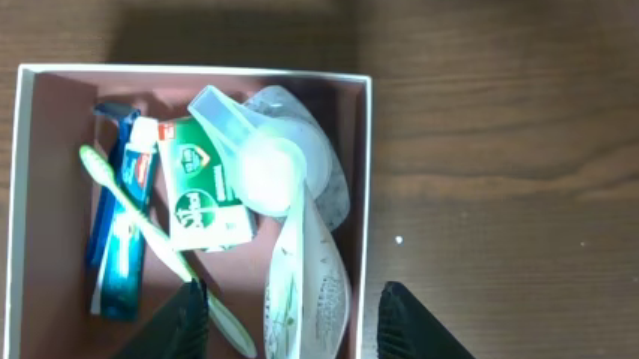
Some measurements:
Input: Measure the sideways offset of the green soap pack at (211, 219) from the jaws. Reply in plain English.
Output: It's 53 millimetres left.
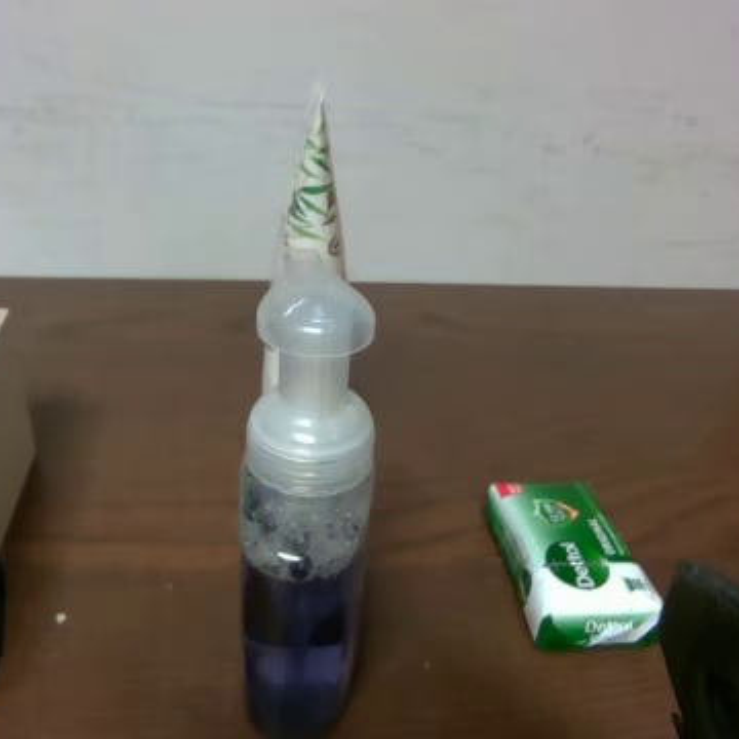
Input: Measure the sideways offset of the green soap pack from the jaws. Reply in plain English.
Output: It's 109 millimetres right.
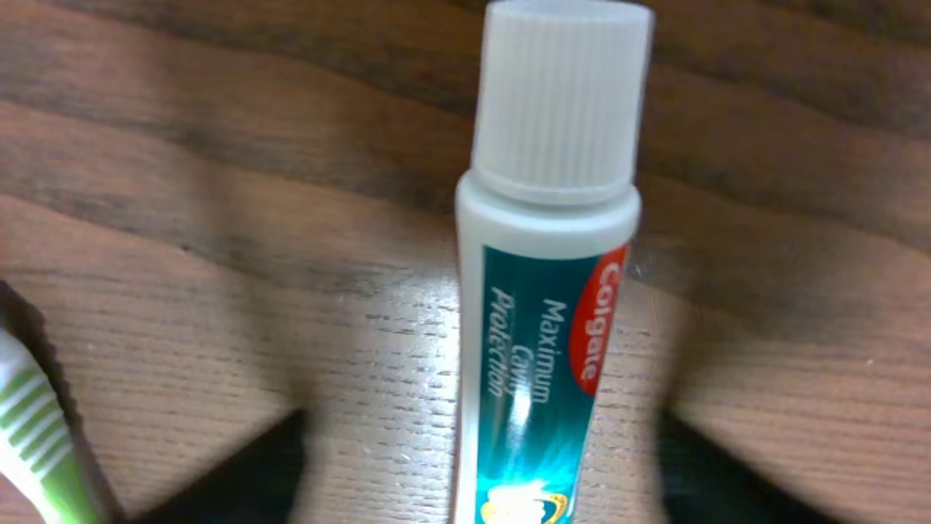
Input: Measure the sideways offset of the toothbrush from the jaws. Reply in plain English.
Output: It's 83 millimetres left.
